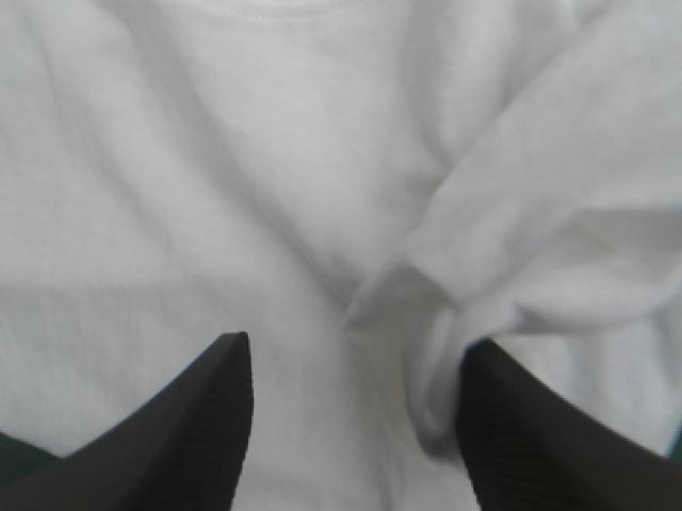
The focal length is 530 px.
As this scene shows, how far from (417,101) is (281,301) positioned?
0.265 feet

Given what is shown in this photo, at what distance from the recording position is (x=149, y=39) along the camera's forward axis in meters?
0.17

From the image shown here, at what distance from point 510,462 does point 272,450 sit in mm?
129

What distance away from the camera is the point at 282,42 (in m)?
0.16

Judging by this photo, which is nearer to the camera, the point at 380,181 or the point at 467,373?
the point at 467,373

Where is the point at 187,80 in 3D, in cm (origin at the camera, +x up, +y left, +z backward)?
(4.9, 4.9, -17.1)

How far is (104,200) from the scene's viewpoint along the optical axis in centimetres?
19.1

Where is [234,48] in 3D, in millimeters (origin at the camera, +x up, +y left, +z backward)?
(57, 33, -165)

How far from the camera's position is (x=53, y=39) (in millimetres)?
180

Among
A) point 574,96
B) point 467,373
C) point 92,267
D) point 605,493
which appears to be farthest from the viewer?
point 92,267

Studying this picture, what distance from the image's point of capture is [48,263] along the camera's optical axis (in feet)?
0.66

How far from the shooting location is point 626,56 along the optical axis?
14.5 cm

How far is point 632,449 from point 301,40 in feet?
0.45

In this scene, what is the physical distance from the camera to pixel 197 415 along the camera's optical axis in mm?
86

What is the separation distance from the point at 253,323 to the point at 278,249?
0.097ft

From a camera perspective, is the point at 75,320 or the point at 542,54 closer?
the point at 542,54

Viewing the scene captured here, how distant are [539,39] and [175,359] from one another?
16.2 cm

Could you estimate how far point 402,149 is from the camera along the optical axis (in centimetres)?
16.2

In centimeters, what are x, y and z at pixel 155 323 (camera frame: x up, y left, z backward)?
(-3.4, 6.8, -19.5)

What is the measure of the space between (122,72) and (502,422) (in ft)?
0.51

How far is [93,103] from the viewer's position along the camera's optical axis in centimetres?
17.8

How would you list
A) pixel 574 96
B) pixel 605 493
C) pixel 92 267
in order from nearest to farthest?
1. pixel 605 493
2. pixel 574 96
3. pixel 92 267

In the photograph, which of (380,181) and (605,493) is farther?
(380,181)
